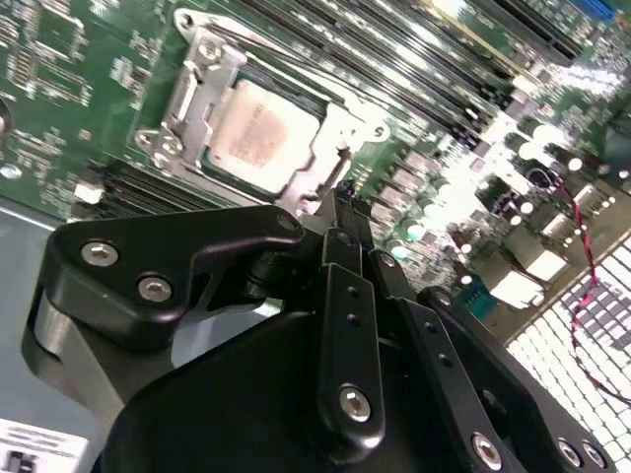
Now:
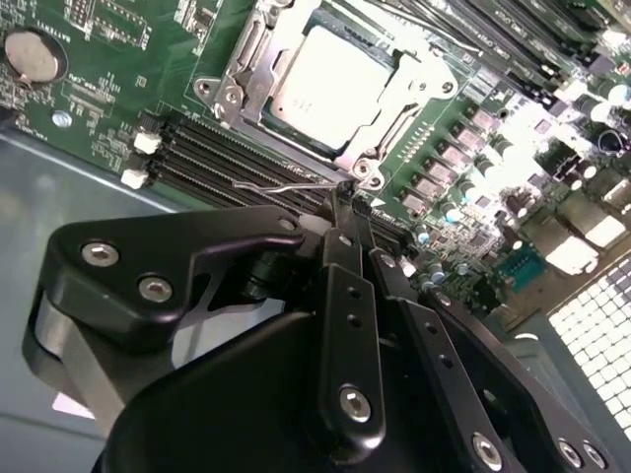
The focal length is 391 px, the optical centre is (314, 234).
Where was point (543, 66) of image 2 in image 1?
[467, 109]
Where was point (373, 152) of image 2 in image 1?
[312, 194]
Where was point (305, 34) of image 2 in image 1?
[233, 88]
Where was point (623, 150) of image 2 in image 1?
[553, 186]
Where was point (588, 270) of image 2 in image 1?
[535, 303]
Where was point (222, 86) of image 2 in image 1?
[160, 137]
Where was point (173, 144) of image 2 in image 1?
[118, 192]
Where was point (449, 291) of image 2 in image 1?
hidden
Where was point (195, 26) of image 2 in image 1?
[131, 83]
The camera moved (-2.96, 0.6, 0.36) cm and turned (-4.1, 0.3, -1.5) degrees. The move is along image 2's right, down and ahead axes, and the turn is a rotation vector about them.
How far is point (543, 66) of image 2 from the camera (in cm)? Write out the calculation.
Same point in image 1: (467, 109)
Lens distortion: small
With the camera's turn undone = (467, 109) rotated by (4.1, -0.3, 1.5) degrees = (472, 82)
Parallax in x = 472 - 543 = -71 px
Pixels from centre = 472 - 314 = 158 px
Depth = (focal length * move right - pixels from centre * move ahead) / parallax = (391 * (-2.96) - 158 * 0.36) / (-71) = (-1157.36 - 56.88) / (-71) = -1214.24 / (-71) = 17.1 cm
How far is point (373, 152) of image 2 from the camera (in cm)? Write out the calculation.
Same point in image 1: (312, 194)
Lens distortion: small
With the camera's turn undone = (312, 194) rotated by (4.1, -0.3, 1.5) degrees = (311, 165)
Parallax in x = 311 - 373 = -62 px
Pixels from centre = 311 - 314 = -3 px
Depth = (focal length * move right - pixels from centre * move ahead) / parallax = (391 * (-2.96) - (-3) * 0.36) / (-62) = (-1157.36 - (-1.08)) / (-62) = -1156.28 / (-62) = 18.6 cm
